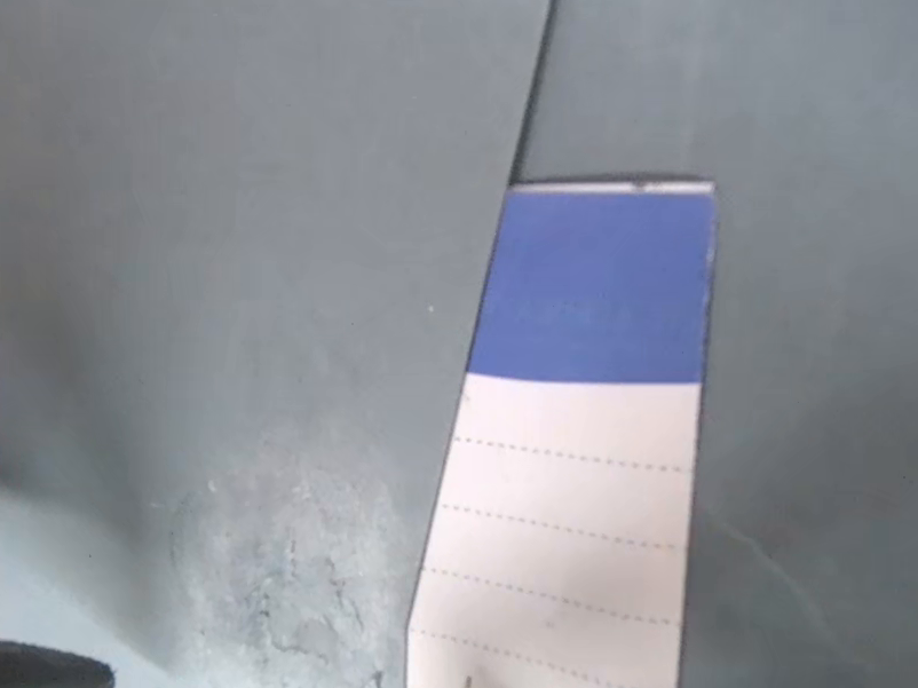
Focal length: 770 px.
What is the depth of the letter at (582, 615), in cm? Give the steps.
Physical size ≈ 3.8 cm
Edges: (414, 602), (682, 624)
Apparent size = √((682 − 414)² + (624 − 602)²) = 269 px
Distance from the camera = focal length × physical size / apparent size = 770 × 3.8 / 269 = 10.9 cm
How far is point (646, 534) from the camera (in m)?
0.10
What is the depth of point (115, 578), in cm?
13.5
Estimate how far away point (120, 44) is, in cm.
11.6
